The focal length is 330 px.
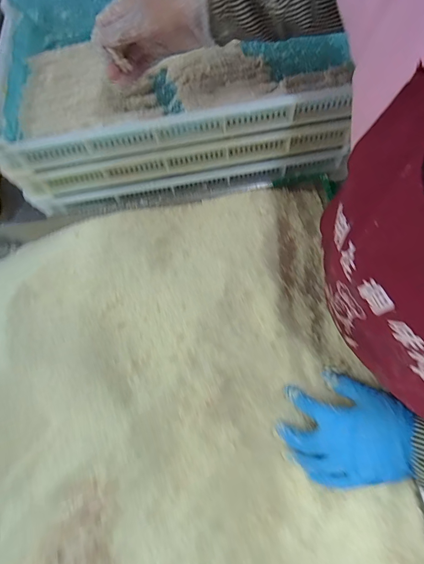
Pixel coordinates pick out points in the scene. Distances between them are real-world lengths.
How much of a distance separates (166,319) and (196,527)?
10.39 inches

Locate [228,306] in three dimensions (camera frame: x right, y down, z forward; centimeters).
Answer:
(2.5, 3.6, 49.6)

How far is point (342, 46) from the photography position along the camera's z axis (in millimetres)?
513

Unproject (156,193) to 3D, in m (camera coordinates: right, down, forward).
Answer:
(-0.096, -0.154, 0.561)

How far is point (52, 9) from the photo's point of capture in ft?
1.931

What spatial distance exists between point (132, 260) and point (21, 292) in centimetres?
19.9

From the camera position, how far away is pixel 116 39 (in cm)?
37.7

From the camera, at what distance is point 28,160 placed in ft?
1.571

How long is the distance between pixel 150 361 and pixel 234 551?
0.830 ft

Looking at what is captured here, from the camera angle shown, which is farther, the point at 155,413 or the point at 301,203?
the point at 301,203

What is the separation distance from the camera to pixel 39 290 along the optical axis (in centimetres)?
56.8

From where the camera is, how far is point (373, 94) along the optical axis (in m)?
0.280

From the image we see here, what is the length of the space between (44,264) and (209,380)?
34.9cm

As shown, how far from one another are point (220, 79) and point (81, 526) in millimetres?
652

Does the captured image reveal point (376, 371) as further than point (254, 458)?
No

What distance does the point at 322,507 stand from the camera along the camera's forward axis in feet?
1.409

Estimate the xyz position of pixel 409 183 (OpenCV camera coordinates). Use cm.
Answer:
(12.7, -6.3, 20.6)

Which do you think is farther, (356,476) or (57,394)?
(57,394)

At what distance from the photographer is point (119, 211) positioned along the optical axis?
0.581 metres

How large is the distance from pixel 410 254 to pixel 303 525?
38.4 cm

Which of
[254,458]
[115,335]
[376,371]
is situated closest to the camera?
[376,371]

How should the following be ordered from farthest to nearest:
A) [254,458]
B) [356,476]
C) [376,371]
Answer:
1. [254,458]
2. [356,476]
3. [376,371]

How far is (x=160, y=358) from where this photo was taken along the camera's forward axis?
494 millimetres
